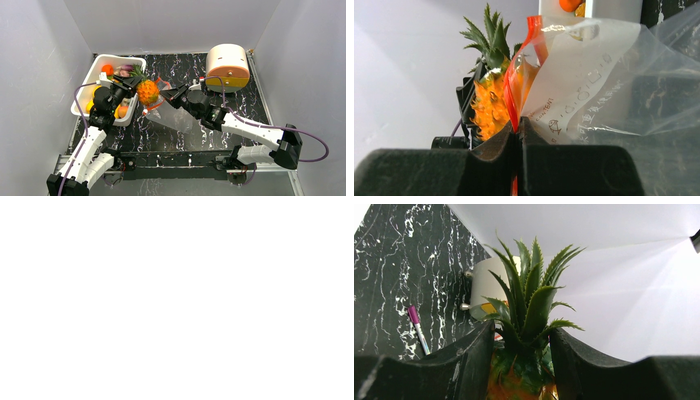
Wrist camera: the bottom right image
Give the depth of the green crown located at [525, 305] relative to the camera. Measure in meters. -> approx. 0.121 m
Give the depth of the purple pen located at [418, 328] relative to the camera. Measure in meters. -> approx. 0.405 m
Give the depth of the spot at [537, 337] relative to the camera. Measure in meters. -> approx. 0.125 m
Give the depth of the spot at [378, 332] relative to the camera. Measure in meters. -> approx. 0.323 m
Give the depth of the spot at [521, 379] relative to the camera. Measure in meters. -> approx. 0.117 m
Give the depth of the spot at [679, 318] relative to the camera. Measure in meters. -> approx. 0.732 m
